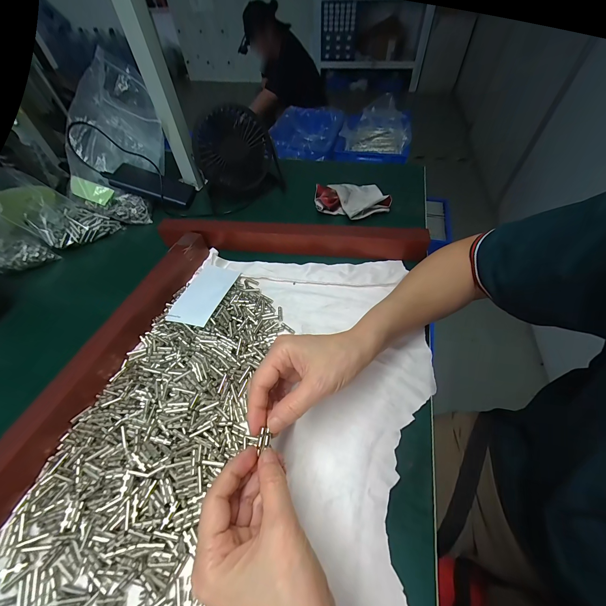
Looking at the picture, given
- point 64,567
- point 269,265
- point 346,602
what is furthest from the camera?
point 269,265

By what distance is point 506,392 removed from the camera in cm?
89.0

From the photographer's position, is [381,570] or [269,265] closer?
[381,570]

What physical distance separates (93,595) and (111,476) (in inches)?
2.95

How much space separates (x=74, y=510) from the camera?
0.740 ft

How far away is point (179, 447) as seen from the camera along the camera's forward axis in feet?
0.791

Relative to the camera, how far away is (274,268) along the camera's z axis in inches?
15.43

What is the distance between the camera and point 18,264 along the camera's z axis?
40.5cm

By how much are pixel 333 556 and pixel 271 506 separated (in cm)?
8.4

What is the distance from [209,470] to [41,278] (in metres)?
0.432

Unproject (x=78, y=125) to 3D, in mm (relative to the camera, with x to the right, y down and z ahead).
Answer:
(-369, -291, 439)

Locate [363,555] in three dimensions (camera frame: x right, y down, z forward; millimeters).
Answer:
(45, 190, 201)

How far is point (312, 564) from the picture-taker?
0.152m

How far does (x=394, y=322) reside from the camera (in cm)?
25.4

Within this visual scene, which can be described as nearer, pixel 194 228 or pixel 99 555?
pixel 99 555

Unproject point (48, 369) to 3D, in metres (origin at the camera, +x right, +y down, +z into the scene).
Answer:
(-0.417, 0.109, 0.440)

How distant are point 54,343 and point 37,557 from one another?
34.0 centimetres

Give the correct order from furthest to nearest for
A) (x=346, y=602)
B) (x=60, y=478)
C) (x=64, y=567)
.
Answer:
(x=60, y=478)
(x=64, y=567)
(x=346, y=602)

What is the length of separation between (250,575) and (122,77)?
68.5 centimetres

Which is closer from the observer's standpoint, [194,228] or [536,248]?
[536,248]

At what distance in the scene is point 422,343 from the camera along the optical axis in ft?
0.985

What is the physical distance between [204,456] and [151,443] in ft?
0.166

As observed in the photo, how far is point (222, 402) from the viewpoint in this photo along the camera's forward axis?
0.904ft
